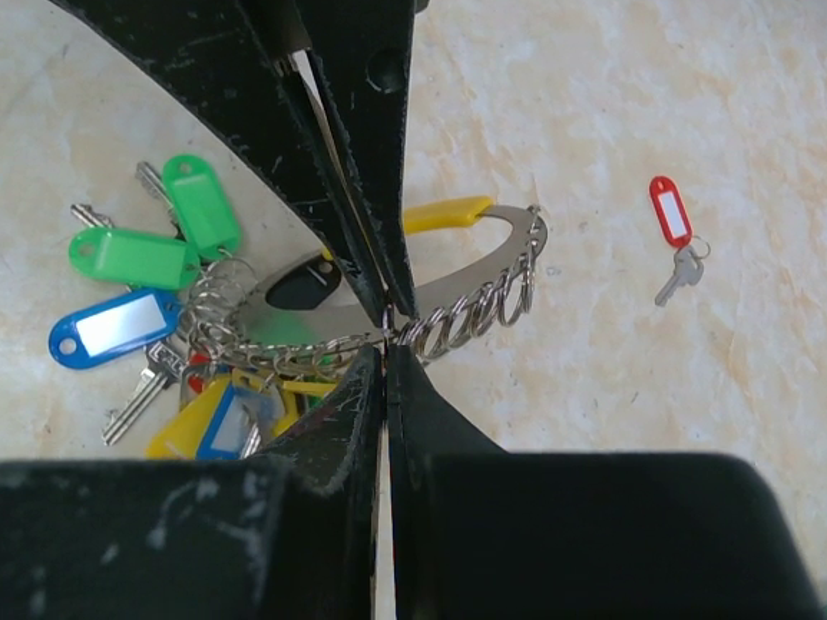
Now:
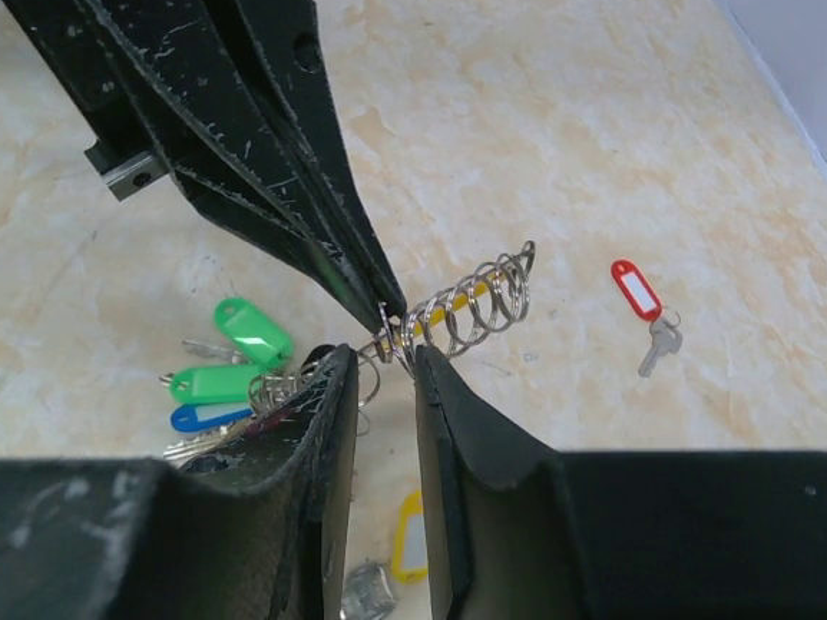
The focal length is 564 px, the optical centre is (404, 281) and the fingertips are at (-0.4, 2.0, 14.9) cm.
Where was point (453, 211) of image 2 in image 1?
[498, 88]
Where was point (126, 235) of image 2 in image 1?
[106, 57]
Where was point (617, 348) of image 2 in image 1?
[639, 272]
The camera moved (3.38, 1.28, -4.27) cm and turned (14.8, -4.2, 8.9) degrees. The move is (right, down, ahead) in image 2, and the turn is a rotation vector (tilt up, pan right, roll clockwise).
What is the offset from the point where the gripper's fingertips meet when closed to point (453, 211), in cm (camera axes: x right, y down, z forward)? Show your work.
Same point in image 1: (498, 88)
Lens distortion: small
Corrected for the turn = (498, 88) rotated by (-14.8, 4.2, -8.9) degrees = (516, 224)
Shift in x = 516 - 453 = 63 px
Pixels from centre = 516 - 404 = 112 px
Depth = (focal length × move right - pixels from centre × move ahead) / shift = (564 × 3.38 - 112 × (-4.27)) / 63 = (1906.32 - (-478.24)) / 63 = 2384.56 / 63 = 37.9 cm
Right of the camera = (x - centre x) × depth / focal length = (453 - 404) × 37.9 / 564 = 3.3 cm
Down from the camera = (y - centre y) × depth / focal length = (211 - 281) × 37.9 / 564 = -4.7 cm
From the fingertips = (right, down, depth) - fingertips = (3.3, -4.7, 37.9) - (-0.4, 2.0, 14.9) = (3.7, -6.7, 23.0) cm
Between the fingers? no
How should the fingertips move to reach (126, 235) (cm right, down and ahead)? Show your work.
Same point in image 1: (106, 57)
Lens distortion: small
Corrected for the turn = (106, 57) rotated by (-14.8, 4.2, -8.9) degrees = (154, 258)
Shift in x = 154 - 126 = 28 px
Pixels from centre = 154 - 404 = -250 px
Depth = (focal length × move right - pixels from centre × move ahead) / shift = (564 × 3.38 - (-250) × (-4.27)) / 28 = (1906.32 - 1067.5) / 28 = 838.82 / 28 = 30.0 cm
Right of the camera = (x - centre x) × depth / focal length = (126 - 404) × 30.0 / 564 = -14.8 cm
Down from the camera = (y - centre y) × depth / focal length = (235 - 281) × 30.0 / 564 = -2.4 cm
From the fingertips = (right, down, depth) - fingertips = (-14.8, -2.4, 30.0) - (-0.4, 2.0, 14.9) = (-14.4, -4.4, 15.1) cm
Between the fingers? no
